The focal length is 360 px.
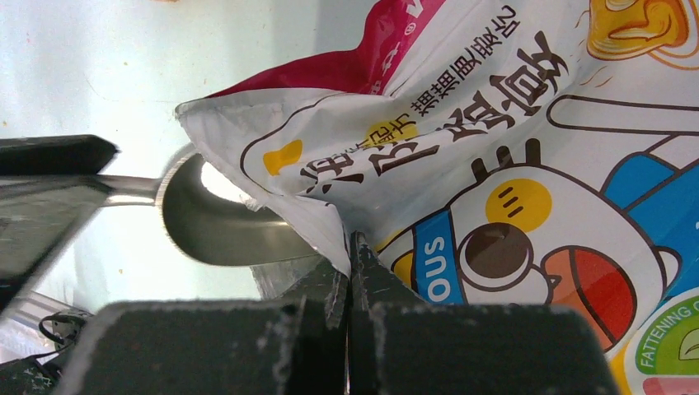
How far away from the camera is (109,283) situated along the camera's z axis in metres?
0.47

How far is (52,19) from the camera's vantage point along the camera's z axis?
40.3cm

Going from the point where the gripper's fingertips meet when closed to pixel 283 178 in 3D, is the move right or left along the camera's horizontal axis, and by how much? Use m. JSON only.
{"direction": "left", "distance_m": 0.030}

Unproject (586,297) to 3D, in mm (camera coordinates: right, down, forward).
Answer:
(116, 49, 174)

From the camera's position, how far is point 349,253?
116 mm

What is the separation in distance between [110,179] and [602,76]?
0.855ft

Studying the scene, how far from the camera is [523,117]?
20.0 centimetres

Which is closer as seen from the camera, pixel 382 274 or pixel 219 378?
pixel 219 378

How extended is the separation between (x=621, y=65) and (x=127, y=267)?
1.758ft

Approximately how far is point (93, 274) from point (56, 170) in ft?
1.32

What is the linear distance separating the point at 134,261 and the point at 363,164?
410 mm

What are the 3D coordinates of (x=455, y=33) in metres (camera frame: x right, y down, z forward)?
(0.056, -0.091, 0.193)

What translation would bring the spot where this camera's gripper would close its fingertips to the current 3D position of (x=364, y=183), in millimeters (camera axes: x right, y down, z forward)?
(6, -24, 12)

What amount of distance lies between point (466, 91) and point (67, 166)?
205 mm

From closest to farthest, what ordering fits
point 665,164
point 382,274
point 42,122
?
point 382,274, point 665,164, point 42,122

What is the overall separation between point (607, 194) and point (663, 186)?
0.079 ft

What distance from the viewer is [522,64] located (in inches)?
7.90

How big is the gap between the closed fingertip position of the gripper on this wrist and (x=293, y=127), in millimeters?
62

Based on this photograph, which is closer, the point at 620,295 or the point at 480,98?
the point at 620,295

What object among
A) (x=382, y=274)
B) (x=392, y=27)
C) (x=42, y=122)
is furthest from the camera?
(x=42, y=122)

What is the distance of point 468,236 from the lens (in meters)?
0.19

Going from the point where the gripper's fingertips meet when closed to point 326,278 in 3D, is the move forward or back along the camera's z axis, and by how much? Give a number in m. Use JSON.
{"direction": "back", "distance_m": 0.056}

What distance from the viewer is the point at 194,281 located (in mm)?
419

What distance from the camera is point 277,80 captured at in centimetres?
18.9

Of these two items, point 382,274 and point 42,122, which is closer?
point 382,274

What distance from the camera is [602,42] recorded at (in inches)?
7.86

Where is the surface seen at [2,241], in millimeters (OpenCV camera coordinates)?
(-142, 17, 143)
